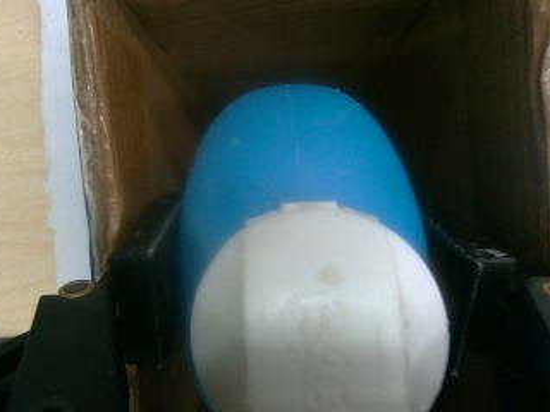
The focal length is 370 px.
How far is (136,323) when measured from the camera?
0.071 meters

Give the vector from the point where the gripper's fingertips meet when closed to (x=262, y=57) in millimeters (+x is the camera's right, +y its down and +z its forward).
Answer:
(-9, -66, 32)

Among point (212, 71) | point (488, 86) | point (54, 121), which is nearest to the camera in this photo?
point (488, 86)

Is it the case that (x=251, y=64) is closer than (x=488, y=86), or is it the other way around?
(x=488, y=86)

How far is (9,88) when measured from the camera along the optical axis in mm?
270

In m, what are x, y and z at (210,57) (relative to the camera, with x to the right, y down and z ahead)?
(-0.024, -0.056, 0.139)

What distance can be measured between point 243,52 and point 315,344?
0.379ft

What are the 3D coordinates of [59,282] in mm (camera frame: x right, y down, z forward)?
(-155, 55, 259)

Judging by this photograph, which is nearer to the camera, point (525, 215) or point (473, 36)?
point (525, 215)

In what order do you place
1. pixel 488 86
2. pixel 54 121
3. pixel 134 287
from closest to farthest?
pixel 134 287, pixel 488 86, pixel 54 121

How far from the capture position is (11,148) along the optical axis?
0.269 metres

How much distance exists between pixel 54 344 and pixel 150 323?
0.73 inches

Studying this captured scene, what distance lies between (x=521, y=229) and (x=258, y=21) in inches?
3.78

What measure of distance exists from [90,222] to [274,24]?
0.092 meters

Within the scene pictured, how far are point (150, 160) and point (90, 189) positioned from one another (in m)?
0.017

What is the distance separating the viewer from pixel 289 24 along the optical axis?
0.415 feet

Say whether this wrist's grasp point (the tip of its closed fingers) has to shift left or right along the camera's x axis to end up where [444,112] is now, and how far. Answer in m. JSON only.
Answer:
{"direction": "right", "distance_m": 0.049}

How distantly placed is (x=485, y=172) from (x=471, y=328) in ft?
0.146

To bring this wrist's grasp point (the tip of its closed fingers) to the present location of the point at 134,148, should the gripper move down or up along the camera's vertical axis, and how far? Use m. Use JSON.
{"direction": "up", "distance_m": 0.023}

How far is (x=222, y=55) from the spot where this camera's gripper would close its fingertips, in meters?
0.073

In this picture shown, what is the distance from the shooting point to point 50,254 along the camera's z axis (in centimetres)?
26.3

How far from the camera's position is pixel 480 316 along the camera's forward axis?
0.074 m

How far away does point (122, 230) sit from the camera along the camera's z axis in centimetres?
7.4

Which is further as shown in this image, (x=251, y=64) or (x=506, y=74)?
(x=251, y=64)

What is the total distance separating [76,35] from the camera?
80mm

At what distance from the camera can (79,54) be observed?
3.17 inches

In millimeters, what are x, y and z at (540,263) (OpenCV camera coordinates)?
(49, 11, 71)
